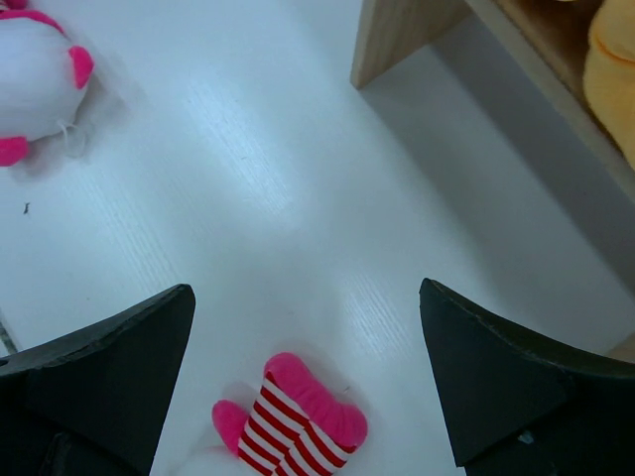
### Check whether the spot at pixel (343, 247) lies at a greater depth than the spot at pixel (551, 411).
yes

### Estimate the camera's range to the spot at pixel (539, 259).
roughly 40.2 centimeters

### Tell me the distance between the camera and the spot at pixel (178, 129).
roughly 41.3 centimeters

